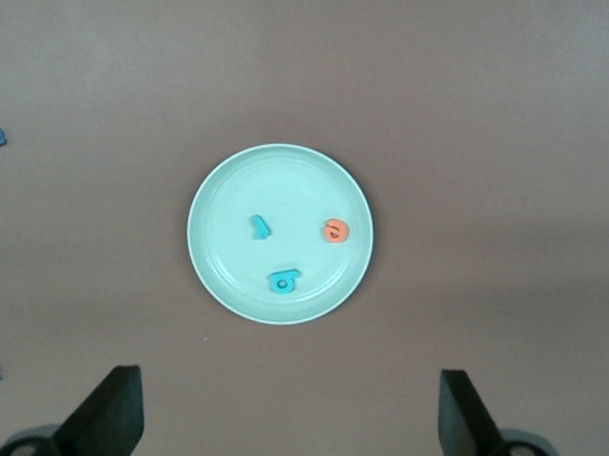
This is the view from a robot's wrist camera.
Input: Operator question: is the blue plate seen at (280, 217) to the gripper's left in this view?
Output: Yes
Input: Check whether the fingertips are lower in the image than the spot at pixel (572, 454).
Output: No
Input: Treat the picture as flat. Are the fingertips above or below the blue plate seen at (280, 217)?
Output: Below
